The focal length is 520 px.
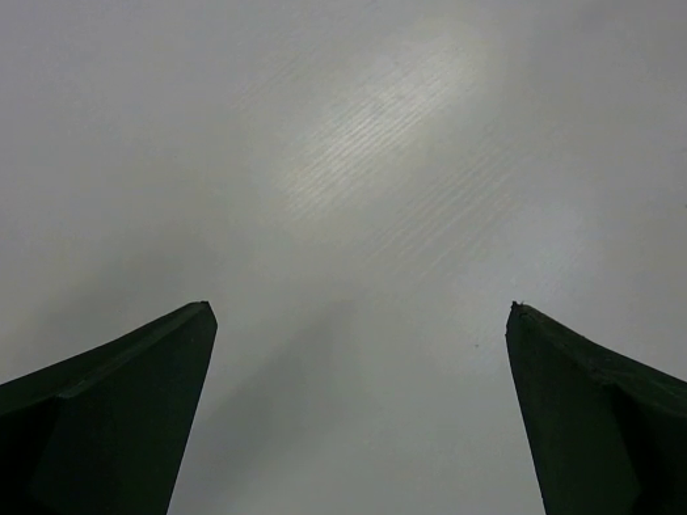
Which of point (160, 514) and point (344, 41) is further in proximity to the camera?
point (344, 41)

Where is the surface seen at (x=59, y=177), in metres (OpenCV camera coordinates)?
(-0.147, -0.042, 0.275)

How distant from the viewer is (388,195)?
30.5cm

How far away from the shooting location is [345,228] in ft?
0.992

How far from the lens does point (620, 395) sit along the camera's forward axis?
0.255 ft

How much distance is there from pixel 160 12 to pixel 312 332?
19.4 centimetres

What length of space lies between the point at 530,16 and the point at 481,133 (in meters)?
0.082

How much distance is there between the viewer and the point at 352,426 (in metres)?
0.310

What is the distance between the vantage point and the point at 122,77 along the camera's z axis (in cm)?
27.7

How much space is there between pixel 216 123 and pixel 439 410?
21.6 cm

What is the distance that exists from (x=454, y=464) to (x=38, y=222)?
277mm

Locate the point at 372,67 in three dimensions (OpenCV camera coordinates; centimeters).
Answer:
(1.8, -11.2, 29.9)

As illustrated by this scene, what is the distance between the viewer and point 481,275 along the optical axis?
12.55 inches

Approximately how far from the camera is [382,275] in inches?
12.12

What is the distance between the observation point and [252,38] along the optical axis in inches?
11.30

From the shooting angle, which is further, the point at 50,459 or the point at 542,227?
the point at 542,227

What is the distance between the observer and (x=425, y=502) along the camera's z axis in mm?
322

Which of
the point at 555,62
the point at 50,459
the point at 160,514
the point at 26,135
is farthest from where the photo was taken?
the point at 555,62

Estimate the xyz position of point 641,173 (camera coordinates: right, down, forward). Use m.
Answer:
(0.203, -0.057, 0.334)

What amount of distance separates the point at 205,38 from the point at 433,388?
243 mm

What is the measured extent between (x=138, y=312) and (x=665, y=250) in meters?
0.341

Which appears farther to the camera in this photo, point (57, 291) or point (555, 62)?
point (555, 62)

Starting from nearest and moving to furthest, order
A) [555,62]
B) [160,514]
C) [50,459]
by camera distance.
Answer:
[50,459] → [160,514] → [555,62]
